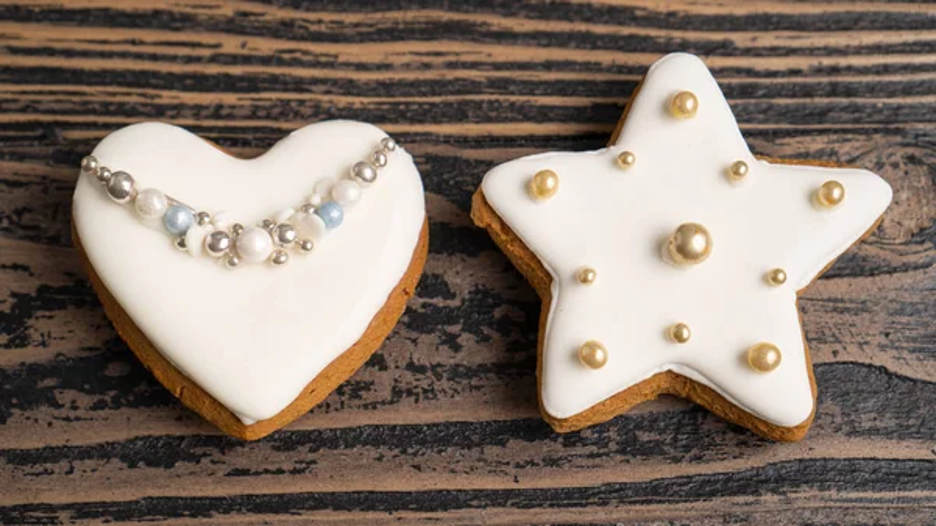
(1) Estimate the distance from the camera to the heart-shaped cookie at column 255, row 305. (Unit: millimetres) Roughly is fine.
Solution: Close to 264 millimeters.
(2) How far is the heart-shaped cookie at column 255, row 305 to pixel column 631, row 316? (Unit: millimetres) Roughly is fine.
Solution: Approximately 75 millimeters.
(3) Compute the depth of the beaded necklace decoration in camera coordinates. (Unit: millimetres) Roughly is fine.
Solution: Somewhere near 264 millimeters.
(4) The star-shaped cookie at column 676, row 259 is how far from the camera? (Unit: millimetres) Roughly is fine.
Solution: About 268 millimeters.
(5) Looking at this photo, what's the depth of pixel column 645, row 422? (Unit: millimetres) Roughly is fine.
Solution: Pixel column 645, row 422 sits about 282 millimeters away.
